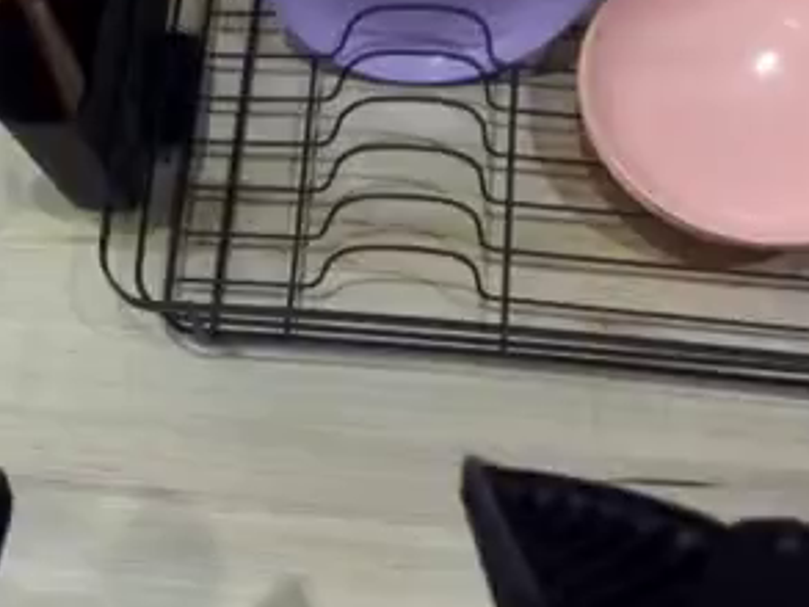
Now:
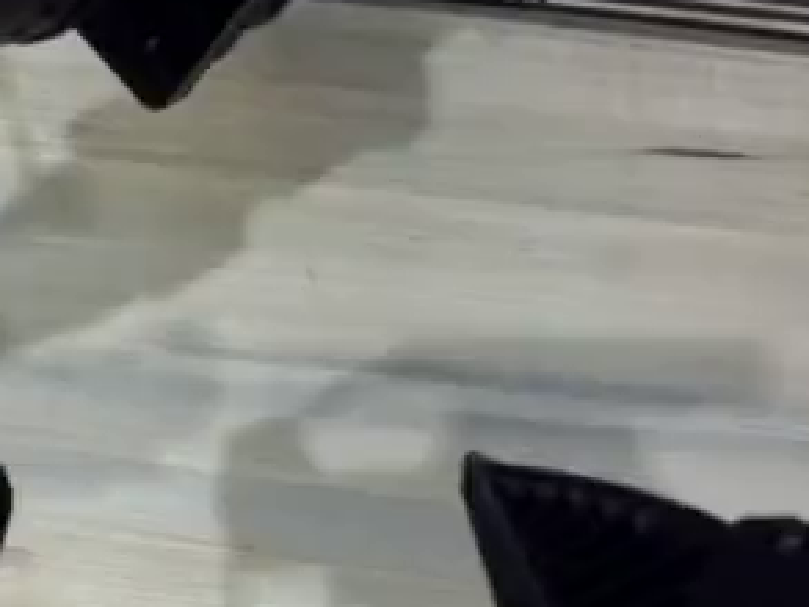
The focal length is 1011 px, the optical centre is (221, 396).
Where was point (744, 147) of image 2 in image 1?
[708, 478]
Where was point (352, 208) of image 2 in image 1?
[338, 540]
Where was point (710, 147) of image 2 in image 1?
[676, 478]
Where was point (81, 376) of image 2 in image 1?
out of view
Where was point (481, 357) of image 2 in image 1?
out of view
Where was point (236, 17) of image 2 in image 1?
moved
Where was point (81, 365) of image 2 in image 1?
out of view
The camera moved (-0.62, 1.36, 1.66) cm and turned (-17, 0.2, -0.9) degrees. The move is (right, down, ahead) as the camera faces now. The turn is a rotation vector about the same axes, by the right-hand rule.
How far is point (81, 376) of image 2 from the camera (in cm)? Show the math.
In image 1: out of view, so can't triangulate
Estimated depth ~ 50.4 cm
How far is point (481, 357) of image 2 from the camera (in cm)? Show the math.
In image 1: out of view, so can't triangulate
Estimated depth ~ 48.8 cm
